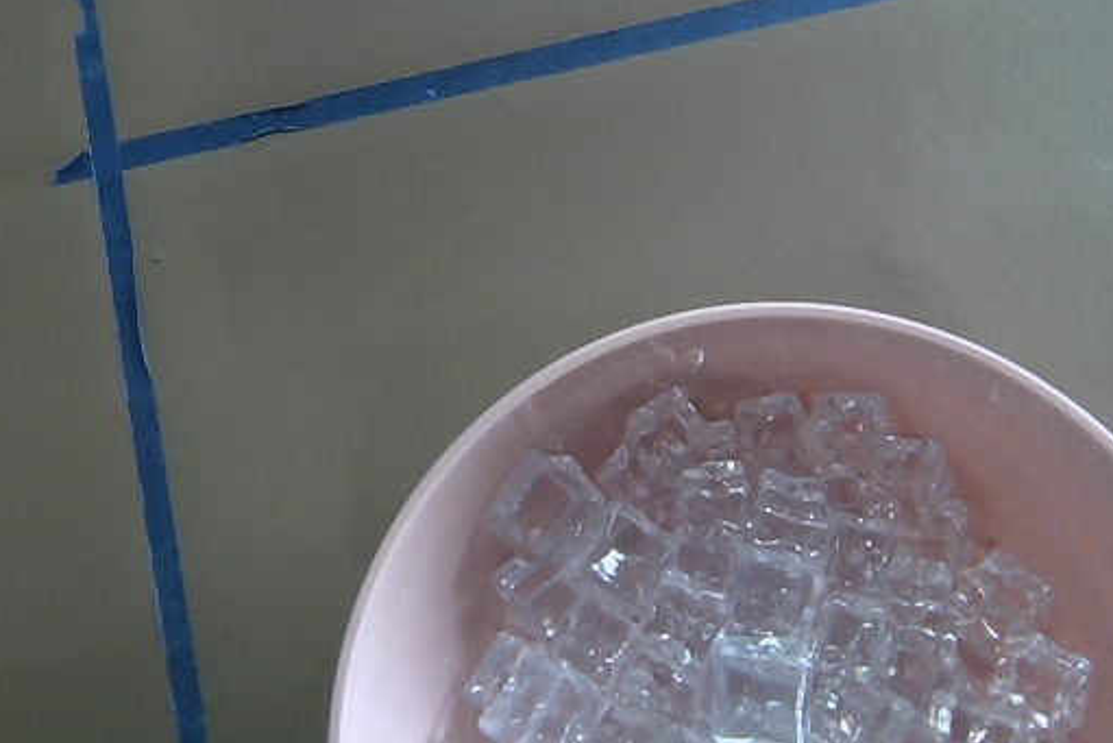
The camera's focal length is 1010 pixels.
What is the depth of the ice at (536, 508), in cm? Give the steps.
True span ≈ 3.0 cm
Edges: (505, 545), (577, 462)
Span in the image = √((577 - 505)² + (545 - 462)²) = 110 px
Depth = focal length × true span / span in the image = 1010 × 3.0 / 110 = 27.5 cm
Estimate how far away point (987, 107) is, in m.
0.325
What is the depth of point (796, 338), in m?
0.242
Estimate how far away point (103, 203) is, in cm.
34.5
